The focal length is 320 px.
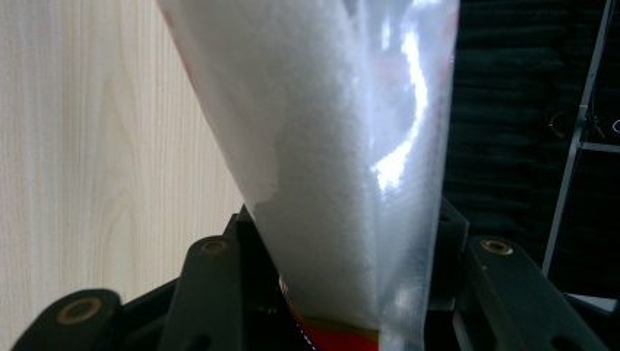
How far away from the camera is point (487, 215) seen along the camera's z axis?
1912mm

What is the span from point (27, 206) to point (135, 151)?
83mm

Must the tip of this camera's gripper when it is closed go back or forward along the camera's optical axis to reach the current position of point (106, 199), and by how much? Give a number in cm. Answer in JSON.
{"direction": "forward", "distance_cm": 10.0}

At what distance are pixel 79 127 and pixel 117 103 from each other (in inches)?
1.37

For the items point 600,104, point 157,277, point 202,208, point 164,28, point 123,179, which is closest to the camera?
point 123,179

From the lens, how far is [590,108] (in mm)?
1715

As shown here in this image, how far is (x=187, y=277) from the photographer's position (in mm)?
62

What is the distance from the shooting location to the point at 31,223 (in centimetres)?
16.5

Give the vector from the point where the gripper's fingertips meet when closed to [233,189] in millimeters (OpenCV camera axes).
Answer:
(-115, 13, 330)

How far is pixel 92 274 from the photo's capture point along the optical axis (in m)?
0.21

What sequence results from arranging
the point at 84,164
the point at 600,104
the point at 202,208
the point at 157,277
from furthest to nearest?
the point at 600,104 → the point at 202,208 → the point at 157,277 → the point at 84,164

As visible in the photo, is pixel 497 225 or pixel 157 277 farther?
pixel 497 225

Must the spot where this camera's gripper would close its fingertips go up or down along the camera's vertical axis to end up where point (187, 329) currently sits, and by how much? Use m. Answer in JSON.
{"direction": "down", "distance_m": 0.018}

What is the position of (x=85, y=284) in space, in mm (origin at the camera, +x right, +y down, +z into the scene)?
(-145, 71, 205)

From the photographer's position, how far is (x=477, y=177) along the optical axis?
1.89 m

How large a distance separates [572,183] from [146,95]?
2.26 m

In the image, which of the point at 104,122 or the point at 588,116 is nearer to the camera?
the point at 104,122

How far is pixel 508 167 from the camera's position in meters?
1.85

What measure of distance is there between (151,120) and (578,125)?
2.20m

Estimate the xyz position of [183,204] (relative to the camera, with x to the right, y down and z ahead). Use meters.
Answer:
(-0.125, 0.029, 0.314)

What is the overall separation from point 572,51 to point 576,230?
39.82 inches

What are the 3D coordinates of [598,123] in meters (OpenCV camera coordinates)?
(1.573, -0.280, 1.718)

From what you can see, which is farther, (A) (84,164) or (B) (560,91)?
(B) (560,91)

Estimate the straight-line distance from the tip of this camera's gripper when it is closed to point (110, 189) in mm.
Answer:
177

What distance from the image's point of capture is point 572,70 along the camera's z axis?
1.71m

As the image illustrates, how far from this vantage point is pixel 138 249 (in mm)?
253

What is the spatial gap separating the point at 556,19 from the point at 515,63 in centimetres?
28.3
